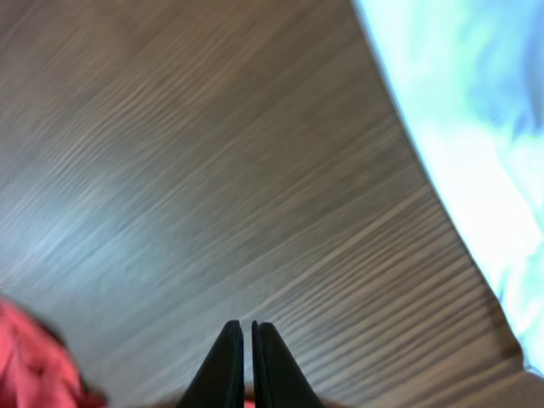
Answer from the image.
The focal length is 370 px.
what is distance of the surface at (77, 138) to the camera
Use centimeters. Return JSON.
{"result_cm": 23}

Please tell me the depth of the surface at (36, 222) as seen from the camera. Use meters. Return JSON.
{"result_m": 0.24}

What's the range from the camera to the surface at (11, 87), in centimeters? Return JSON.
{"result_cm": 22}

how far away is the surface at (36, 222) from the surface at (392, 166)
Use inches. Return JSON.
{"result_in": 9}

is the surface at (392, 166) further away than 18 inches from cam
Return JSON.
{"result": false}

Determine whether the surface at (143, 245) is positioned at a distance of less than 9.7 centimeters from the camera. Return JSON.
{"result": false}

